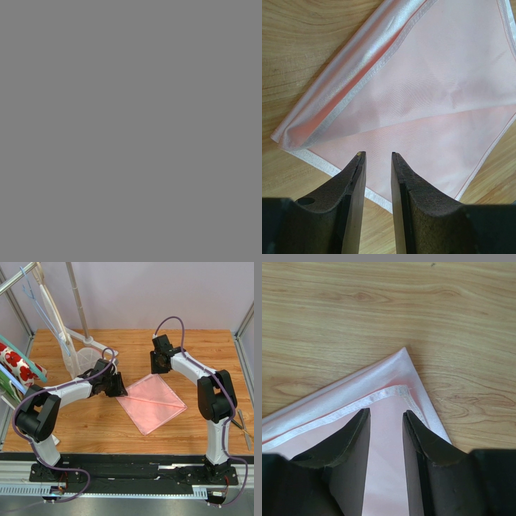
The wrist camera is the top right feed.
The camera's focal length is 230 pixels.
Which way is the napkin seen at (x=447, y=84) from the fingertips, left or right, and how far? 69mm to the right
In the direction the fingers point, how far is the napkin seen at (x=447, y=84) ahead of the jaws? 103mm
